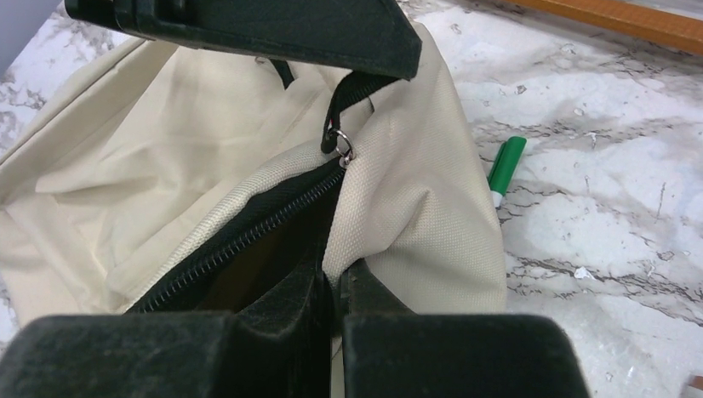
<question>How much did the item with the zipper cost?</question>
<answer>I can't tell its price from the photo.</answer>
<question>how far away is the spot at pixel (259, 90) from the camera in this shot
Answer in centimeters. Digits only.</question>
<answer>27.5</answer>
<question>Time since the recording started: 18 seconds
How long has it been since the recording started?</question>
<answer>It has been 18 seconds since the recording started.</answer>
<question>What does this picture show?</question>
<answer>A gripper's dark jaws are at a cream fabric bag with an open black zipper, on a marbled surface with a green-capped marker beside it.</answer>
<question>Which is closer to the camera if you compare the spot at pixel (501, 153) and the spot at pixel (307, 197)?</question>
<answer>spot at pixel (307, 197)</answer>
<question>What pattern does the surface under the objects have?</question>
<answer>White marble with grey veins</answer>
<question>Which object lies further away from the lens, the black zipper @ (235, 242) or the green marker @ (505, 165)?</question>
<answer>green marker</answer>
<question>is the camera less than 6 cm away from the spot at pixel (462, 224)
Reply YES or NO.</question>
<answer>NO</answer>
